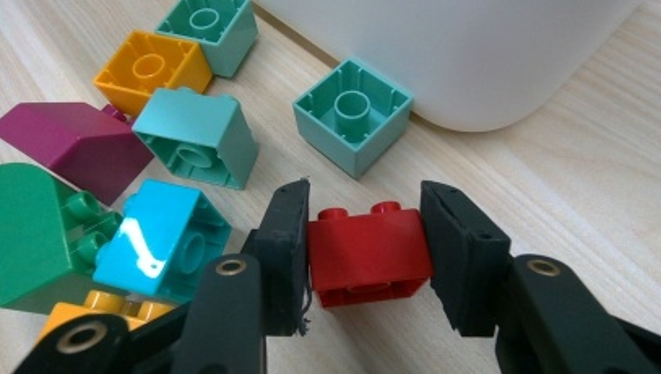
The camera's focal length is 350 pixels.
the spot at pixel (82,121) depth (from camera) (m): 0.127
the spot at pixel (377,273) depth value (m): 0.086
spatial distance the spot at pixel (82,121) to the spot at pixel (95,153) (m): 0.015
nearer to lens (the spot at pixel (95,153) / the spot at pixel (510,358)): spot at pixel (510,358)
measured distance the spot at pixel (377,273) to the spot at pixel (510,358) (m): 0.032
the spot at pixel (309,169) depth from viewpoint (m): 0.141
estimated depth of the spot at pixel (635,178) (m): 0.133
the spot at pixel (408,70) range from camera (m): 0.122
